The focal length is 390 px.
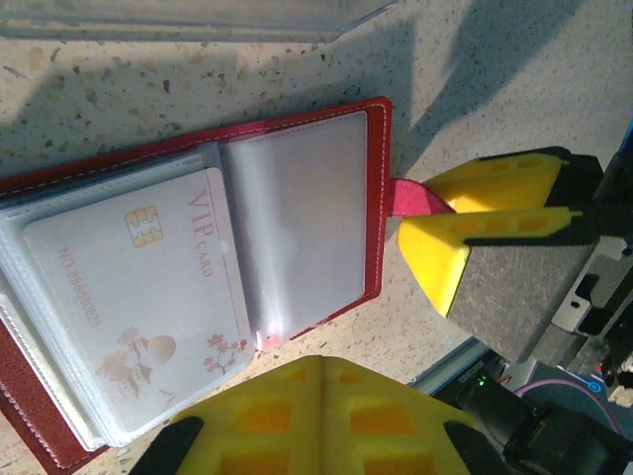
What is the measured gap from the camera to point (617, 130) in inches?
17.26

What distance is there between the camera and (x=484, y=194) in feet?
0.575

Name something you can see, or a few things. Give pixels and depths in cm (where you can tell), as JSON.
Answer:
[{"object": "card", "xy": [138, 307], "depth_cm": 11.9}, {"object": "clear plastic tray", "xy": [198, 15]}]

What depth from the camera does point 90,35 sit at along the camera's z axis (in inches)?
3.75

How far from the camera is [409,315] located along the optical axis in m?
0.275

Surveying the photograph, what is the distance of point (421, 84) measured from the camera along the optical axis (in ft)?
0.606

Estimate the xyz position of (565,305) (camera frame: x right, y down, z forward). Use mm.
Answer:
(88, 24, 134)

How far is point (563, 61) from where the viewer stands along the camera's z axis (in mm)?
276

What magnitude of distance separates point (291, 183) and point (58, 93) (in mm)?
75

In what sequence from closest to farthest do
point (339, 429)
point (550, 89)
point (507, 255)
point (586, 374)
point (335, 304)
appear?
point (339, 429)
point (507, 255)
point (586, 374)
point (335, 304)
point (550, 89)

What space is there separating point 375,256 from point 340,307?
0.102 feet

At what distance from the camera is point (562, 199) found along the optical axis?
164 mm

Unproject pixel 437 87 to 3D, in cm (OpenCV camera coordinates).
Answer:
(6.1, -7.5, 19.3)

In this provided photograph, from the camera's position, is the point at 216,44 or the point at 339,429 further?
the point at 216,44

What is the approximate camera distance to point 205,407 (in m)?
0.068

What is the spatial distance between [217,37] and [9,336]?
0.103 m

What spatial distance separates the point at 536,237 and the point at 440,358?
260mm

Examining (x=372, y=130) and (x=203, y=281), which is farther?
(x=372, y=130)
